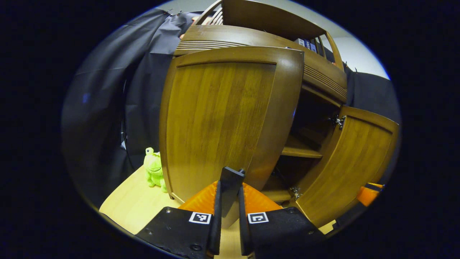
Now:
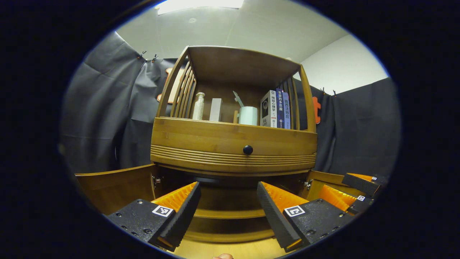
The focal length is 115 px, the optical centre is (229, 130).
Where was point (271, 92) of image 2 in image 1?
[299, 40]
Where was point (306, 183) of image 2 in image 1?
[338, 120]
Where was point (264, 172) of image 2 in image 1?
[304, 82]
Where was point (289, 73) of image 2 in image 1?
[316, 33]
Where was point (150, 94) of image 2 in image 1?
[173, 34]
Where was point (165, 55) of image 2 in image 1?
[192, 10]
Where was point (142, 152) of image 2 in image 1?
[154, 82]
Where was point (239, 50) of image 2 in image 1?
[272, 4]
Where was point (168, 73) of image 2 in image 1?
[194, 20]
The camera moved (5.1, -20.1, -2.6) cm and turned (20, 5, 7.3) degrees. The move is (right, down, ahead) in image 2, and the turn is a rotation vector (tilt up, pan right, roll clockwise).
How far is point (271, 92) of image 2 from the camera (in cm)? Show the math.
Same point in image 1: (299, 40)
Lens distortion: too large to triangulate
Depth ≈ 53.5 cm
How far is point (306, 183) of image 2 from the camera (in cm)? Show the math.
Same point in image 1: (338, 120)
Lens distortion: too large to triangulate
Depth ≈ 29.5 cm
